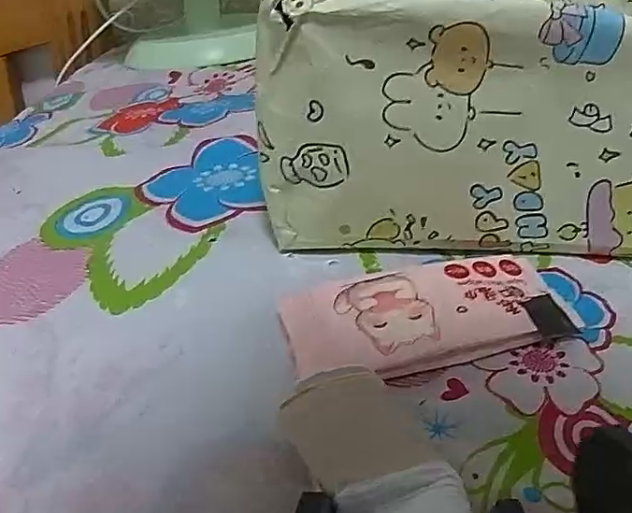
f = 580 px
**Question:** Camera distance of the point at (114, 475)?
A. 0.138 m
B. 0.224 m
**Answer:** A.

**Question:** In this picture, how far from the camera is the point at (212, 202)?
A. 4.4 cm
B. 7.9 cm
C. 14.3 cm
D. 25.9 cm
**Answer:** D.

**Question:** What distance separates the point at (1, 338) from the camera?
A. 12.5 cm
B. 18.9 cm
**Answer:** B.

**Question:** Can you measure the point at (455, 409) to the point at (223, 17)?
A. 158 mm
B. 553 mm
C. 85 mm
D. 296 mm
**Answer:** B.

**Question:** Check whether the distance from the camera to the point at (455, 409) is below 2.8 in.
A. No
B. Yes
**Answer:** A.

